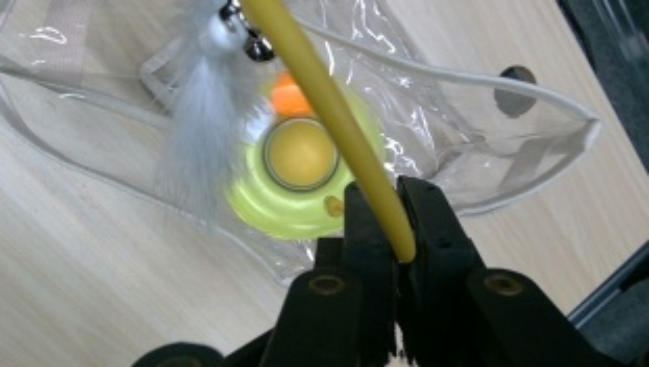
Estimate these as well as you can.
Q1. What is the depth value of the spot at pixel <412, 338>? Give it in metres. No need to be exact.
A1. 0.08 m

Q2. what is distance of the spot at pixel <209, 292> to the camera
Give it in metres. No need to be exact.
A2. 0.41 m

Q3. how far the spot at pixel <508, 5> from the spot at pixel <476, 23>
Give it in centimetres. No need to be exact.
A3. 4 cm

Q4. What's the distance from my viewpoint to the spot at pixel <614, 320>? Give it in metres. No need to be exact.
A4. 1.29 m

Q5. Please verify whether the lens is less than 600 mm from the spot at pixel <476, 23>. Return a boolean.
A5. true

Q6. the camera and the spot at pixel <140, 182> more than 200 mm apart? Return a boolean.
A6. true

